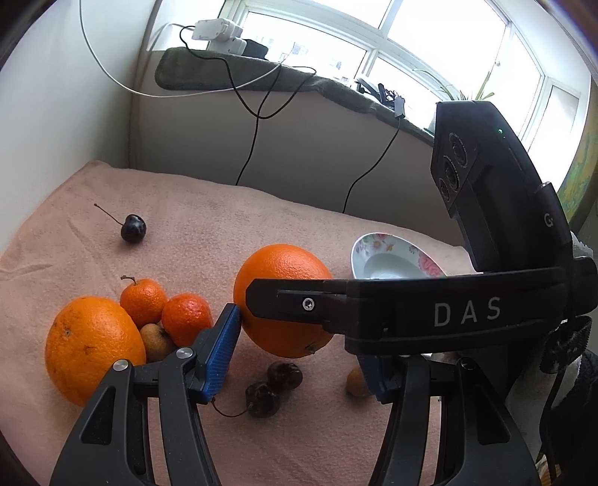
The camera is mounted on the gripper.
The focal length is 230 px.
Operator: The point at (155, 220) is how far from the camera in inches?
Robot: 8.5
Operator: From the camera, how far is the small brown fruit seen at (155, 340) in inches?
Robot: 4.7
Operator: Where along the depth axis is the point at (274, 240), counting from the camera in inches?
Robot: 10.3
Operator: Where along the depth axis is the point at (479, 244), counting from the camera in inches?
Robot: 3.4
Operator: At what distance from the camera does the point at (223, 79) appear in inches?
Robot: 12.1
